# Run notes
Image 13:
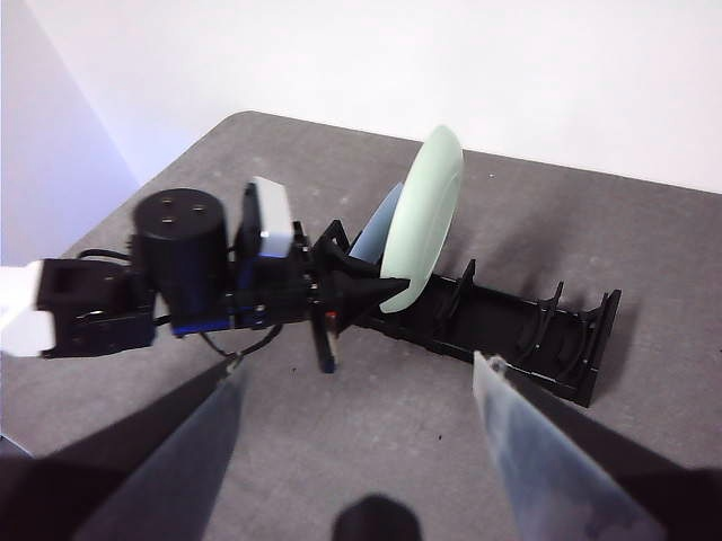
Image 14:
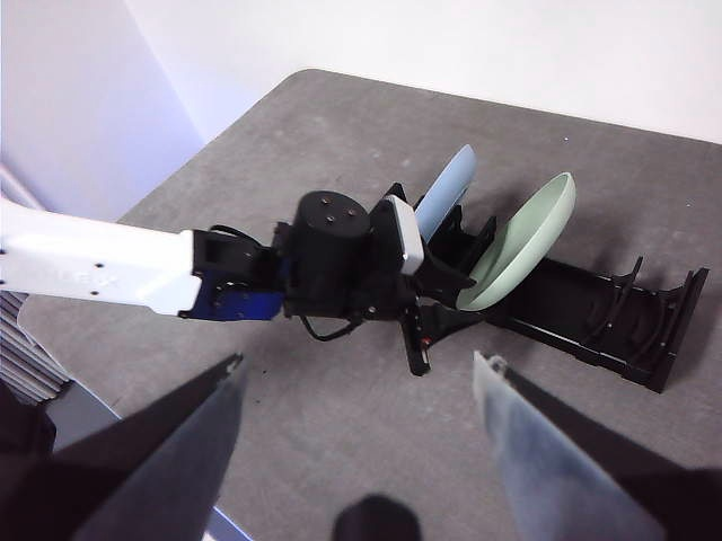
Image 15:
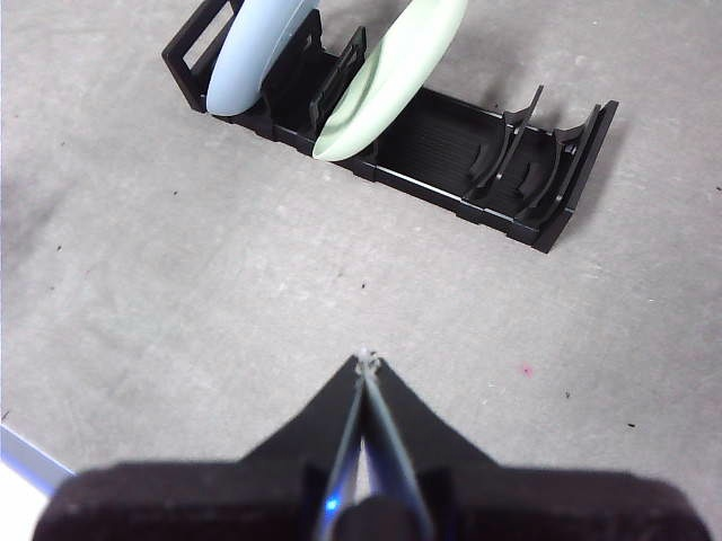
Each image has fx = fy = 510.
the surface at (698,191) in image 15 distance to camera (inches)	19.0
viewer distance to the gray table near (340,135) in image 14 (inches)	38.1
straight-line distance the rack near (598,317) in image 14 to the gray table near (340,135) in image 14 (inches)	22.9
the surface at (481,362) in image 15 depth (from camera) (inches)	17.2
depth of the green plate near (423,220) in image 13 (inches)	18.6
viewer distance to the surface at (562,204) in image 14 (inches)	19.7
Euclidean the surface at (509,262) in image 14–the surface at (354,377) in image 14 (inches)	9.3
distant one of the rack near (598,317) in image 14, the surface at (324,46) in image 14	surface at (324,46) in image 14
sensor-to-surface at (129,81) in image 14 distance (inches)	54.8
